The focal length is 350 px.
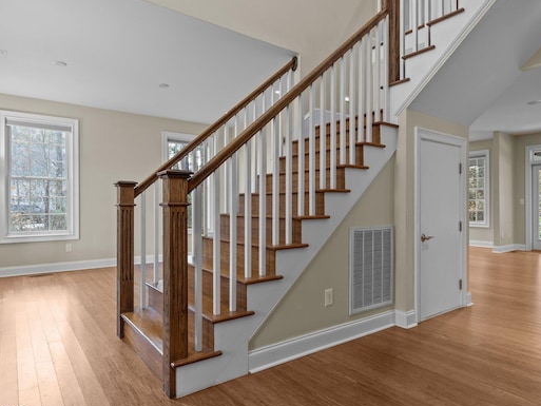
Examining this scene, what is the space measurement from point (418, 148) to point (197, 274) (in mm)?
2278

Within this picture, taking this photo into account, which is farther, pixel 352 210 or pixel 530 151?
pixel 530 151

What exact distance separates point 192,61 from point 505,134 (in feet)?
24.4

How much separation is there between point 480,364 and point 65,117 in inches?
242

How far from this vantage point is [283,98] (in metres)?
2.43

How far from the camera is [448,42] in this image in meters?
2.82

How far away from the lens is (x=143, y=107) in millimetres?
5850

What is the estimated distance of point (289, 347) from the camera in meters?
2.47

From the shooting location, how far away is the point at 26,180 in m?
5.40

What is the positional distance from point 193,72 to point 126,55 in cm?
80

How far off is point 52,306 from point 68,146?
297 centimetres

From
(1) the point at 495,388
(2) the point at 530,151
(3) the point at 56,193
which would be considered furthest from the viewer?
(2) the point at 530,151

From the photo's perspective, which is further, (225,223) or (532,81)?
(532,81)

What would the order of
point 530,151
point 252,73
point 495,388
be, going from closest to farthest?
1. point 495,388
2. point 252,73
3. point 530,151

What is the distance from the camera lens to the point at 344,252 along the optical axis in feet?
9.23

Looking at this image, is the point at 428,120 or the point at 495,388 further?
the point at 428,120

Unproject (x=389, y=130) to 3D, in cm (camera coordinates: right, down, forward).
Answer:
(104, -64, 312)

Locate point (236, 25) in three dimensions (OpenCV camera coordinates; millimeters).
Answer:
(-321, -1682, 3390)

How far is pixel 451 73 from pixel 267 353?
272 cm

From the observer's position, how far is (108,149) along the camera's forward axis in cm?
600

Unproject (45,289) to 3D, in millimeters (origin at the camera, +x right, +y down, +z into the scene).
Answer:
(-2826, 1088, 4439)

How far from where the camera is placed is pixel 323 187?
2722 millimetres

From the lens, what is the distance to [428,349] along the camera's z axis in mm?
2655
